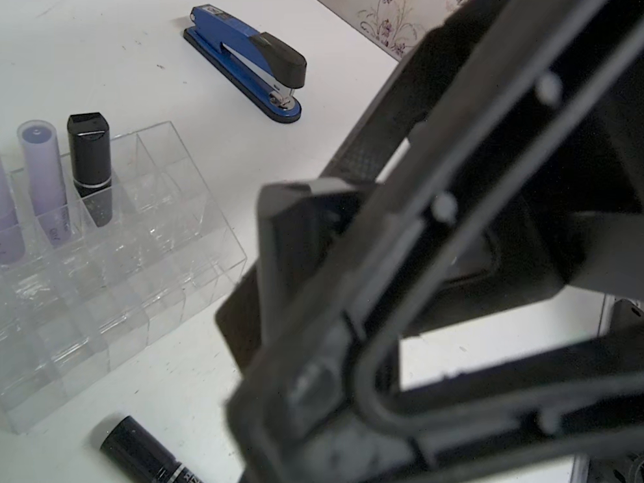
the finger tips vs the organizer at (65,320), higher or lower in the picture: lower
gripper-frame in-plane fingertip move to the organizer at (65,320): left 6.5 inches, then down 3.7 inches
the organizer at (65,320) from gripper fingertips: 9.4 inches
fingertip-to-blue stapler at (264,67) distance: 15.4 inches
